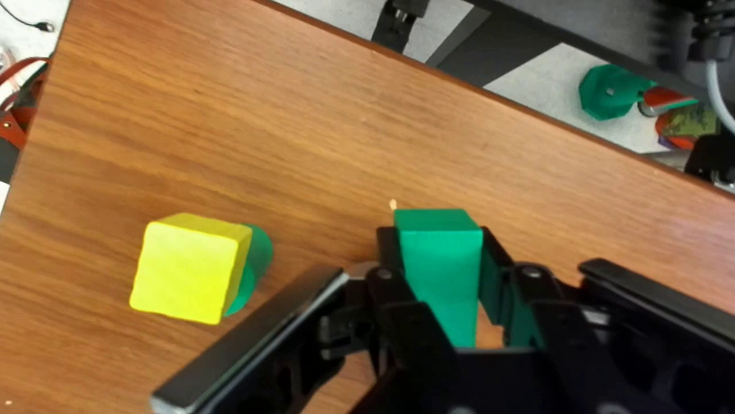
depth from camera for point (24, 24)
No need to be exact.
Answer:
92 cm
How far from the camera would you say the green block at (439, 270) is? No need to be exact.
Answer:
16 cm
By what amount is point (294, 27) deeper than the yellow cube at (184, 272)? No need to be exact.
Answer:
10 cm
